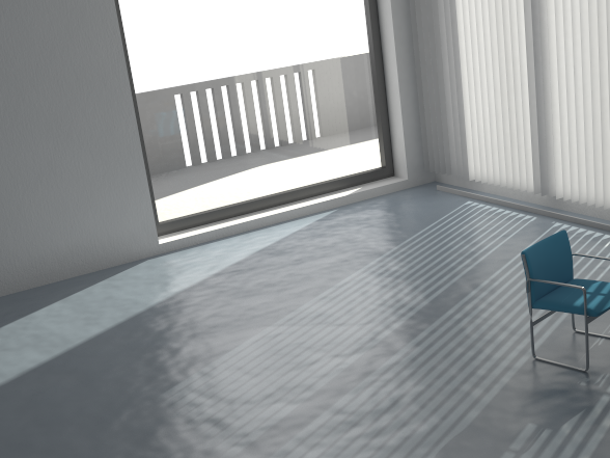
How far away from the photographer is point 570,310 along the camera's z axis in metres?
5.46

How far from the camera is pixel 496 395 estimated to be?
535 cm

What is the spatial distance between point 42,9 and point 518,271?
4691mm

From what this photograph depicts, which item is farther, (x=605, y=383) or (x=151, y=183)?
(x=151, y=183)

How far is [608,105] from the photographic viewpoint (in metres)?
7.88

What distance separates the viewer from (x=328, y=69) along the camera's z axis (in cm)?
1004

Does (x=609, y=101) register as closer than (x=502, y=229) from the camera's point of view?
Yes

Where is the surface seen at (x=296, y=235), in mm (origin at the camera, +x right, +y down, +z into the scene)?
(-86, 63, 9171)

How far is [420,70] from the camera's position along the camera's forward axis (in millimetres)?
10139

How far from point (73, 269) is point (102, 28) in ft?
7.36

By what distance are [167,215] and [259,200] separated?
1013 millimetres

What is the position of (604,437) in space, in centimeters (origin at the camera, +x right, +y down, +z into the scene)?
(156, 109, 474)

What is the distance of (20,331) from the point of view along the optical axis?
7.49 meters

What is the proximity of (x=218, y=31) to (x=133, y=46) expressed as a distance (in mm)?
903

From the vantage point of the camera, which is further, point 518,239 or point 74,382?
point 518,239

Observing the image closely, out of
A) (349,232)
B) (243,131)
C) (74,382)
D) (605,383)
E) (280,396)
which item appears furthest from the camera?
(243,131)

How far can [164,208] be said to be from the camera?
943 cm

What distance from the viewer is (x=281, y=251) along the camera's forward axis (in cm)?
869

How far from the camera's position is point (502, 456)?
4.69 meters

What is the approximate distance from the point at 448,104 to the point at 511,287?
130 inches

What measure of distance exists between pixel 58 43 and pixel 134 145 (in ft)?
3.78

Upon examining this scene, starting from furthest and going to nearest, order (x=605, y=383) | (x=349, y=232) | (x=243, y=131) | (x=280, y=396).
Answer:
(x=243, y=131) > (x=349, y=232) > (x=280, y=396) > (x=605, y=383)

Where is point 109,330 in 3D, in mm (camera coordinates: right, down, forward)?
(-1530, 798, 7242)
